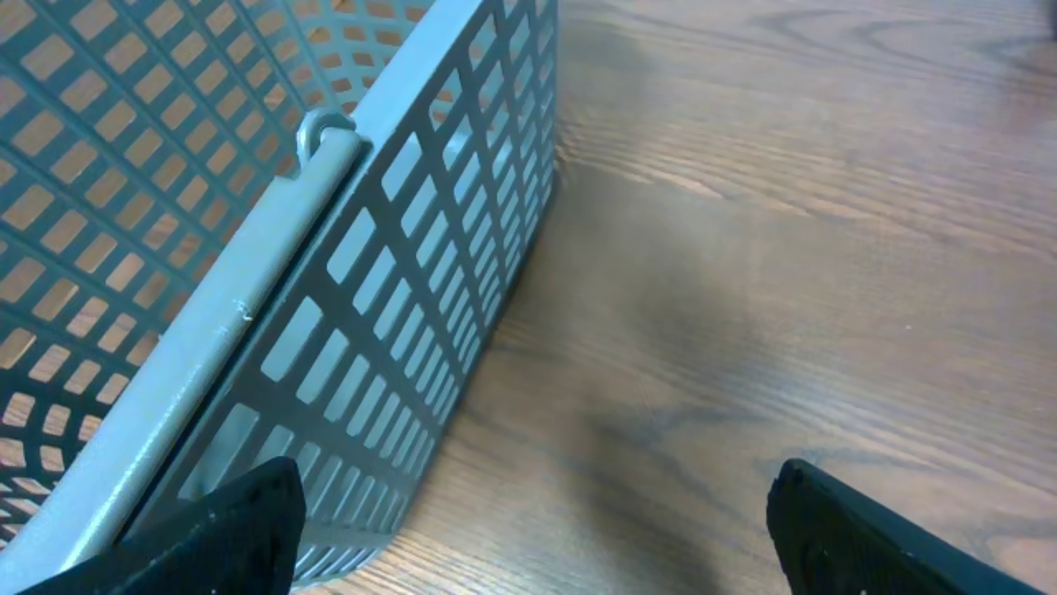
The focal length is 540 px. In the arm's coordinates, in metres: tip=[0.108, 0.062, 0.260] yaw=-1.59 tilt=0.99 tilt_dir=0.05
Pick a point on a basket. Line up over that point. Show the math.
Basket: at (251, 311)
Going straight down, the gripper lands at: (575, 578)
Error right in the image ≈ -0.062 m
Error up in the image ≈ 0.037 m
Image right, in the arm's axes = (cos(yaw), sin(yaw)) = (cos(-1.59), sin(-1.59)) = (-0.019, -1.000)
Image up, in the arm's axes = (-sin(yaw), cos(yaw)) = (1.000, -0.019)
Move = error right × image right + error up × image up = -0.062 × (-0.019, -1.000) + 0.037 × (1.000, -0.019) = (0.038, 0.061) m
Target = tip + move = (0.108, 0.062) + (0.038, 0.061) = (0.146, 0.123) m
Distance to move = √(0.038² + 0.061²) = 0.072 m
Already lined up (within 0.02 m)? 0.072 ≥ 0.02, so no
